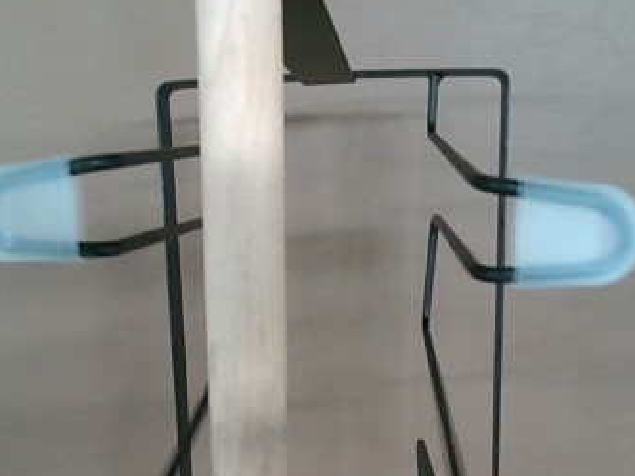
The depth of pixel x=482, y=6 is 37 cm.
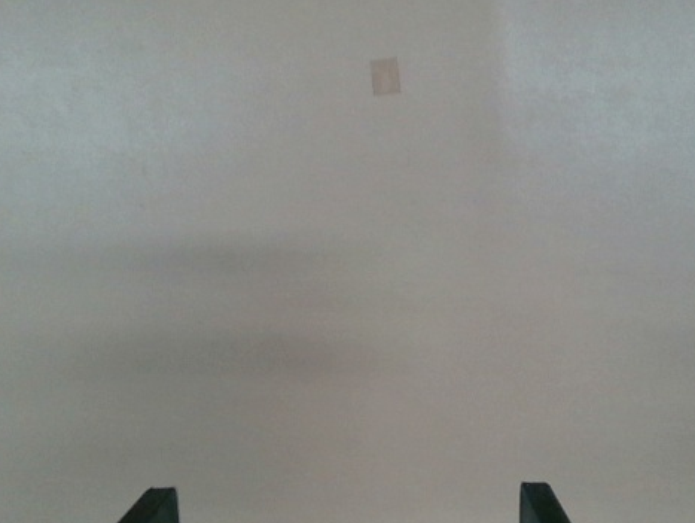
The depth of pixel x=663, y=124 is 47 cm.
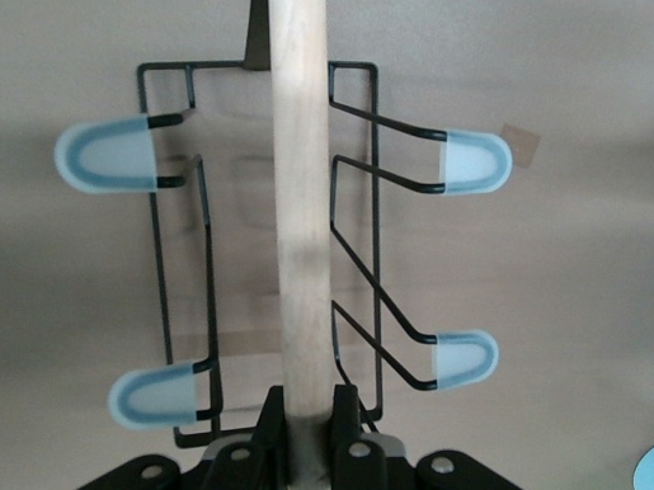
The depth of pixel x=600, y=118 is 32 cm.
